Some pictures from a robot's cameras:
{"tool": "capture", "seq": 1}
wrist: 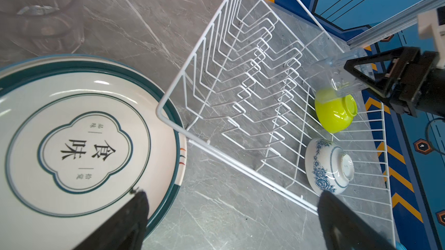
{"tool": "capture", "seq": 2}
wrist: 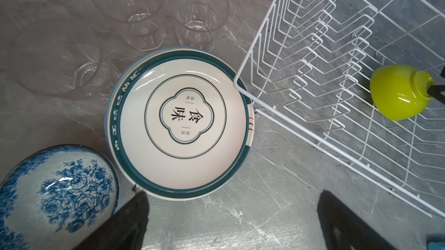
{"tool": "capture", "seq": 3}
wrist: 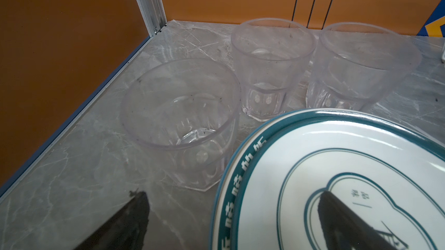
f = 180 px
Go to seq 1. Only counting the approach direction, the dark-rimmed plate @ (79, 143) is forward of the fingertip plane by 9 cm.
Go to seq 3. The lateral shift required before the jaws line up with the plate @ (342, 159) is 9 cm right.
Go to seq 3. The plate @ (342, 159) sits 15 cm from the camera.
